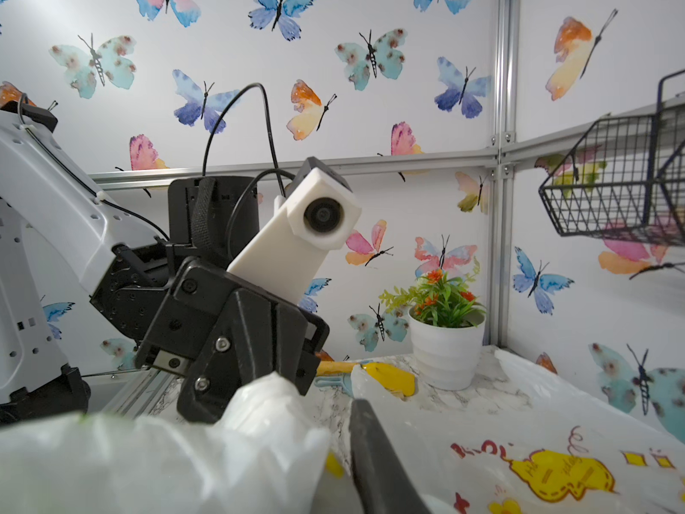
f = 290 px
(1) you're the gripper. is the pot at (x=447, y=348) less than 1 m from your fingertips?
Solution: yes
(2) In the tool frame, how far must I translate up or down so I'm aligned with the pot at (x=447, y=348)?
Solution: down by 0.253 m
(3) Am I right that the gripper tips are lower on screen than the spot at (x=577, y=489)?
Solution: no
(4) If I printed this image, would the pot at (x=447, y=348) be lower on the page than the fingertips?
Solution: no
